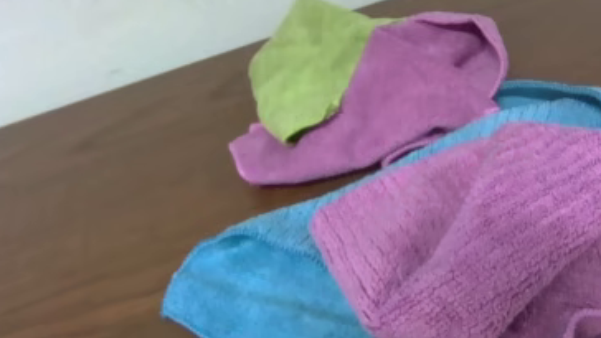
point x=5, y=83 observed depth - 61.2 centimetres
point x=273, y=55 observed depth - 48.7 centimetres
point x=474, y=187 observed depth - 21.7 centimetres
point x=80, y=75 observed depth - 61.6 centimetres
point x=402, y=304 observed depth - 21.0 centimetres
